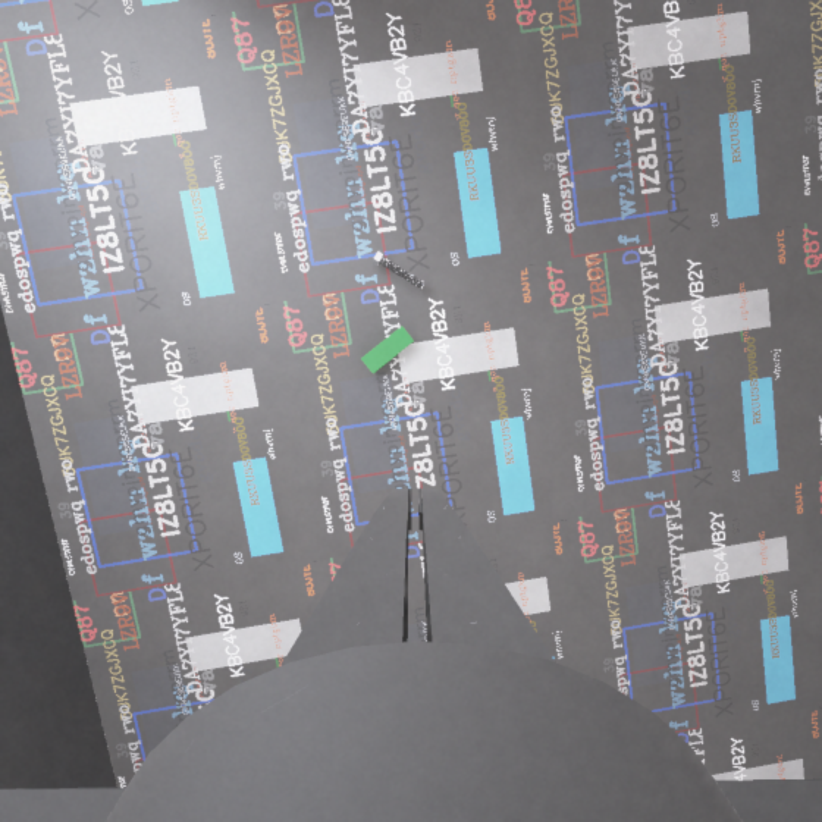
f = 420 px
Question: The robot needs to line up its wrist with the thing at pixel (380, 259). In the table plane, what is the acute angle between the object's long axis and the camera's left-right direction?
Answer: 31°

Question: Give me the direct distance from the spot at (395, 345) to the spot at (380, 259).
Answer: 79 mm

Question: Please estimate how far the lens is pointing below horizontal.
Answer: 85°

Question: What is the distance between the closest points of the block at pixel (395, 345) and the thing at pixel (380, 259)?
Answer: 37 mm

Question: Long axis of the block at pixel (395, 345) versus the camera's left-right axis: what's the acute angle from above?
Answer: 38°

